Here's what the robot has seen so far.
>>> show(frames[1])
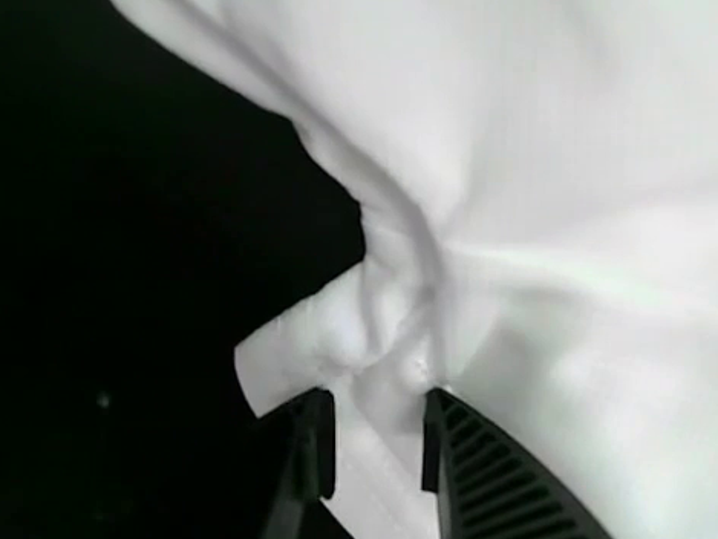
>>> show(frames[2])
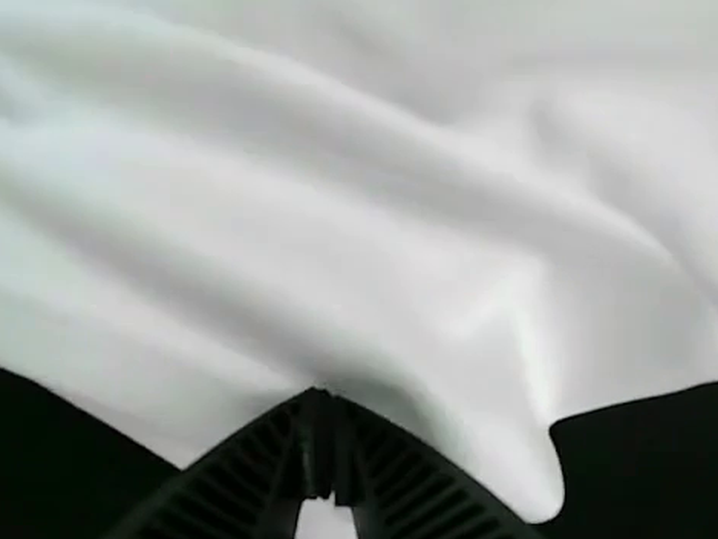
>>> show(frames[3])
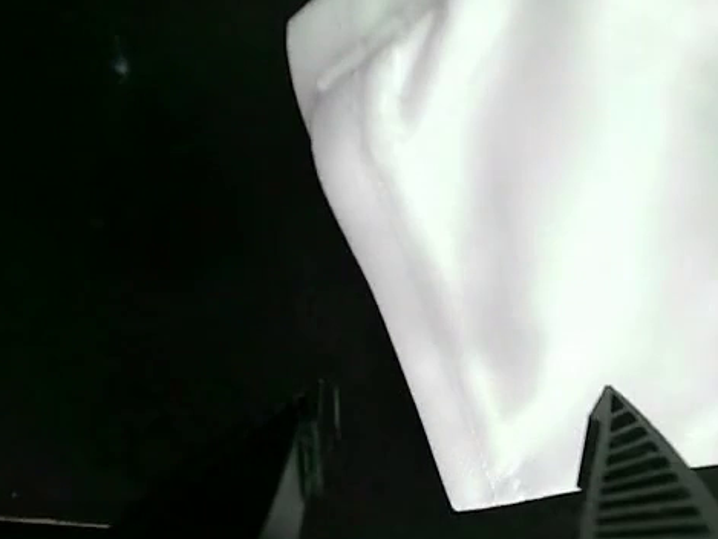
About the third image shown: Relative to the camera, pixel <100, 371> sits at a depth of 16.9cm.
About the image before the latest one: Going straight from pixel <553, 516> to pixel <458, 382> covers 3.7cm.
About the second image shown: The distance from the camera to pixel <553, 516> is 13.9cm.
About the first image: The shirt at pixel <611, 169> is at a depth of 11.9cm.
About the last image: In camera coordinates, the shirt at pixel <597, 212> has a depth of 12.7cm.
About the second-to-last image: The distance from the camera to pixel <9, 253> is 12.5cm.
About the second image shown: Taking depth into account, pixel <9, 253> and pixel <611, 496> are 12.6cm apart.
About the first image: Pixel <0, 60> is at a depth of 10.9cm.
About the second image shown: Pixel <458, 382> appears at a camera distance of 12.8cm.
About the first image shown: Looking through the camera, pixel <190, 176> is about 11.7cm away.
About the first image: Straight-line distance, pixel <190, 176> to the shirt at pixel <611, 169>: 7.1cm.
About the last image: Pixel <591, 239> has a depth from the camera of 13.0cm.
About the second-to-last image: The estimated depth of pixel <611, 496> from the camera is 14.2cm.
